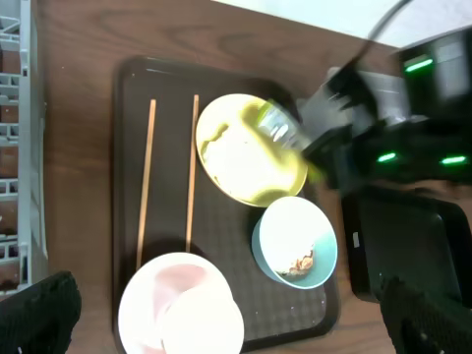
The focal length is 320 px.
to get to the dark brown tray at (288, 314), which way does the gripper go and how far on each axis
Report lengths in centimetres. Answer: 8.0 cm right; 27.5 cm down; 22.8 cm forward
how far from the small bowl at (292, 227) are the gripper tips right now
Report lengths in centimetres. Answer: 38.5 cm
Where along the depth axis is the yellow plate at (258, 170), counting from the camera in centimetres? Answer: 48.1 cm
How far across, left or right, is the yellow plate from the jaws in centimetres? Answer: 4.4 cm right
